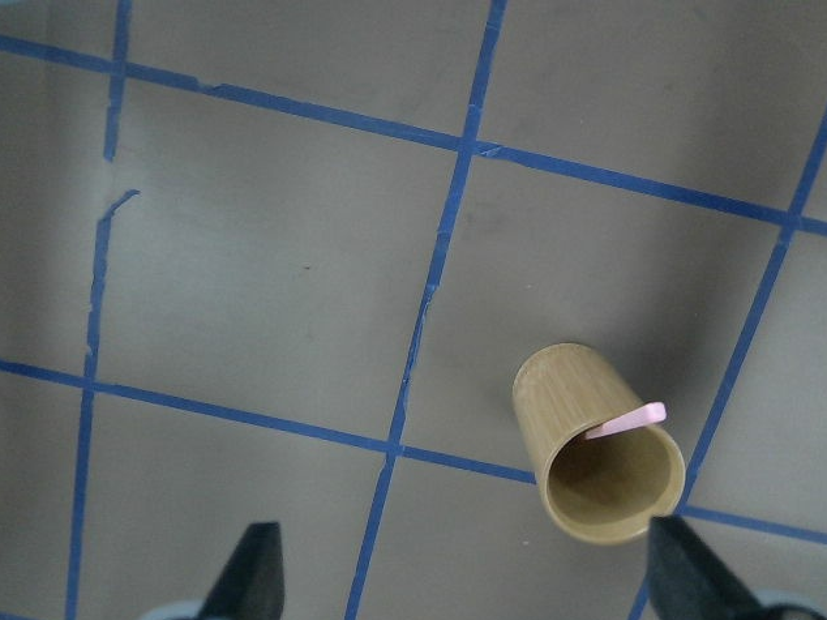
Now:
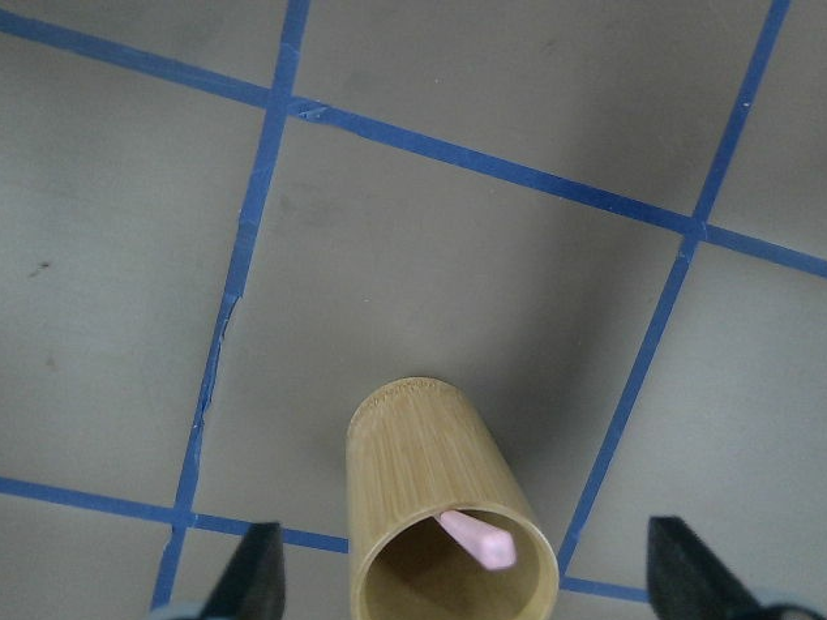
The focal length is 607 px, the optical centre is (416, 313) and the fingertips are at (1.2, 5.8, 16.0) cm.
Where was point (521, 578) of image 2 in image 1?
[655, 477]
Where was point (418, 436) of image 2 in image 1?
[576, 380]
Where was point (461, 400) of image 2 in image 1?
[602, 358]
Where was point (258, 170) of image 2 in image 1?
[452, 195]
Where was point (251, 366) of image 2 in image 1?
[444, 336]
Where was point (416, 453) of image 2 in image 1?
[578, 390]
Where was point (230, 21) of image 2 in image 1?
[434, 93]
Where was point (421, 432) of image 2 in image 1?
[579, 377]
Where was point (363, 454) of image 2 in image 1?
[534, 394]
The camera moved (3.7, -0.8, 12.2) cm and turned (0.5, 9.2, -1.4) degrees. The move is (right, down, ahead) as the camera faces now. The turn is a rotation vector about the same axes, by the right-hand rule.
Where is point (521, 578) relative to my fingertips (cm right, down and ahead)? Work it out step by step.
In image 1: (655, 477)
Lens distortion: small
With the camera's turn undone = (655, 477) rotated by (-0.5, -9.2, 1.4) degrees = (545, 479)
Parallax in y = 479 - 578 = -99 px
Pixels from centre = 479 - 313 = 166 px
Depth = (focal length * move down - pixels from centre * move ahead) / parallax = (607 * (-0.8) - 166 * 12.2) / (-99) = (-485.6 - 2025.2) / (-99) = -2510.8 / (-99) = 25.4 cm
Right of the camera = (x - centre x) * depth / focal length = (521 - 416) * 25.4 / 607 = 4.4 cm
Down from the camera = (y - centre y) * depth / focal length = (578 - 313) * 25.4 / 607 = 11.1 cm
From the fingertips = (right, down, depth) - fingertips = (4.4, 11.1, 25.4) - (1.2, 5.8, 16.0) = (3.2, 5.3, 9.4) cm
Between the fingers? no
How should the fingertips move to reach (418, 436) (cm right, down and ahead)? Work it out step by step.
In image 1: (576, 380)
Lens distortion: small
With the camera's turn undone = (576, 380) rotated by (-0.5, -9.2, 1.4) degrees = (474, 386)
Parallax in x = 474 - 418 = 56 px
Pixels from centre = 474 - 416 = 58 px
Depth = (focal length * move right - pixels from centre * move ahead) / parallax = (607 * 3.7 - 58 * 12.2) / 56 = (2245.9 - 707.6) / 56 = 1538.3 / 56 = 27.5 cm
Right of the camera = (x - centre x) * depth / focal length = (418 - 416) * 27.5 / 607 = 0.1 cm
Down from the camera = (y - centre y) * depth / focal length = (436 - 313) * 27.5 / 607 = 5.6 cm
From the fingertips = (right, down, depth) - fingertips = (0.1, 5.6, 27.5) - (1.2, 5.8, 16.0) = (-1.1, -0.2, 11.5) cm
Between the fingers? no
